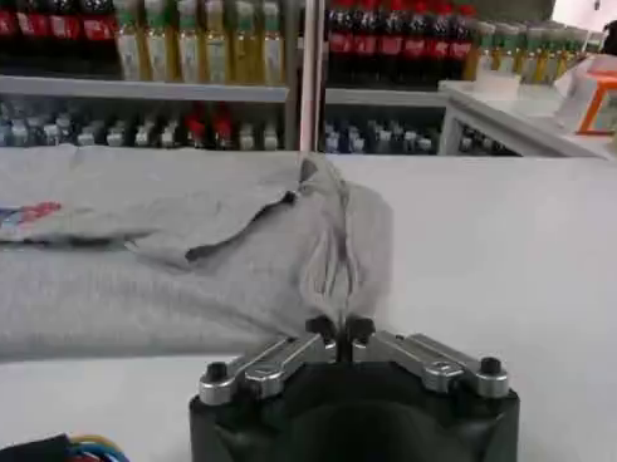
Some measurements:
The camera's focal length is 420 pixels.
Which of the spot at x=417, y=24 and the spot at x=410, y=111 is at the front, depth-wise?
Answer:
The spot at x=417, y=24 sits closer.
Please tell me the depth of the spot at x=455, y=127 as seen from the camera. Report lengths in centimetres.
Answer:
106.6 cm from the camera.
Depth comparison between the spot at x=219, y=318 and the spot at x=106, y=40: which is farther?
Answer:
The spot at x=106, y=40, it's more distant.
In this photo, does the spot at x=16, y=20 lie less than 200 cm from the point the shot was taken from? (yes/no)
Answer:
yes
